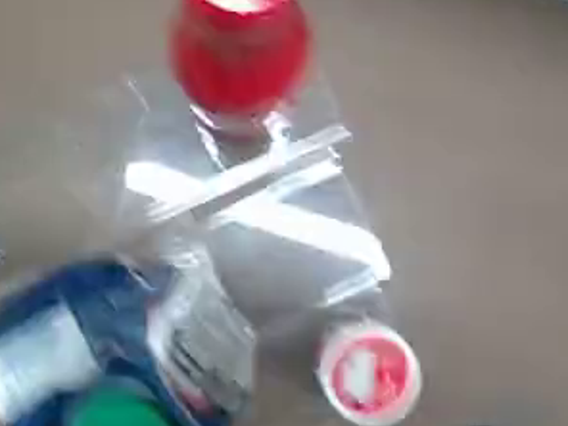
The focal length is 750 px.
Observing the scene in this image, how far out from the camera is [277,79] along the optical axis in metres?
0.248

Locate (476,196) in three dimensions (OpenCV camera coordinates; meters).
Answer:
(0.139, -0.012, 0.531)

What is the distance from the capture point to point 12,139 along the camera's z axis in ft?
1.694

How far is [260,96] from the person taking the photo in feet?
0.828

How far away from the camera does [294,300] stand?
0.523 meters

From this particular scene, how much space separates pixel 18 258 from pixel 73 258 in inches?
1.47

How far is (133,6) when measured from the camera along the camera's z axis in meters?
0.522

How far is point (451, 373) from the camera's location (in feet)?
1.728

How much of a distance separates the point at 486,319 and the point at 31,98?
35.5cm

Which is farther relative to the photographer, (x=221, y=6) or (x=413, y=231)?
(x=413, y=231)

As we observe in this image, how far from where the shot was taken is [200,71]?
24.7 centimetres

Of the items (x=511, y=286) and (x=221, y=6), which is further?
(x=511, y=286)

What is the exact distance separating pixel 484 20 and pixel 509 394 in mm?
272

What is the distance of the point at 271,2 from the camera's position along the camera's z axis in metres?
0.194

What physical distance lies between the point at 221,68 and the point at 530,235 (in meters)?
0.360

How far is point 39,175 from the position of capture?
0.517 meters

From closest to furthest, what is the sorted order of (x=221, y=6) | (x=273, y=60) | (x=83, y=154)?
(x=221, y=6)
(x=273, y=60)
(x=83, y=154)

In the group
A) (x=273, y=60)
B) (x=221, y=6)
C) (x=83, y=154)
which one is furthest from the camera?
(x=83, y=154)

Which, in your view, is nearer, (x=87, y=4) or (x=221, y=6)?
(x=221, y=6)

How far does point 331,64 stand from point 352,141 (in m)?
0.057

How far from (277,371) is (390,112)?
0.200 meters

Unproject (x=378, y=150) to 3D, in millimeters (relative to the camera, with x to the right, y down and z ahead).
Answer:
(68, -45, 528)

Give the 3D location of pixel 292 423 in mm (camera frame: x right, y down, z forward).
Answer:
(6, 147, 521)
